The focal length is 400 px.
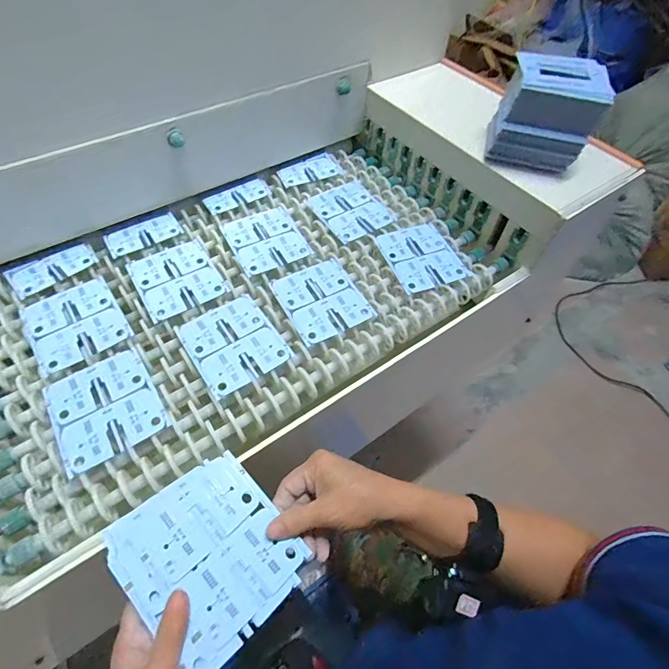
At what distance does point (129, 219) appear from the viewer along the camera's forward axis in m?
0.623

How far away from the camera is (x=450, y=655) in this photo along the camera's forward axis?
1.046 feet

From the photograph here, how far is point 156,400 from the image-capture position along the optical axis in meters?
0.445

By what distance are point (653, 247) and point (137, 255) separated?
6.879 ft

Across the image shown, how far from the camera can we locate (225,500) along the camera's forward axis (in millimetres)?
358

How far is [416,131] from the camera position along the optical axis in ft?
2.137

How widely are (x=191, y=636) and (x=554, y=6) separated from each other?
295.9 centimetres

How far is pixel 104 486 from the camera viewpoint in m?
0.405

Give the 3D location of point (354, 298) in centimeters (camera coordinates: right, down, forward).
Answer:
(2.7, -4.9, 54.4)

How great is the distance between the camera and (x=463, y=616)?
13.75 inches

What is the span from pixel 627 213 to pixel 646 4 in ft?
3.192

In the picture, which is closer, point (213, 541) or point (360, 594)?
point (213, 541)

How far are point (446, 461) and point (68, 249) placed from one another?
1303mm

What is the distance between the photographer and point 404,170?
721 mm

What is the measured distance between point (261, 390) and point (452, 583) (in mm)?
271

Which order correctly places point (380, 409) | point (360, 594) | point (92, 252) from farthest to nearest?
point (380, 409) > point (360, 594) > point (92, 252)

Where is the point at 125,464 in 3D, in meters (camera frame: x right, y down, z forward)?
(-0.220, 0.137, 0.419)

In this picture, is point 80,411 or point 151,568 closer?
point 151,568

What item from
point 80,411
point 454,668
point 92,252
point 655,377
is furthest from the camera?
point 655,377

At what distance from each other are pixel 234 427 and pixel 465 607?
282 mm

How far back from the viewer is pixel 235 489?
14.34 inches

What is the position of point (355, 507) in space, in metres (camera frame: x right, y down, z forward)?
(0.018, 0.148, 0.340)

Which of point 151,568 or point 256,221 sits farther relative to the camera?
point 256,221
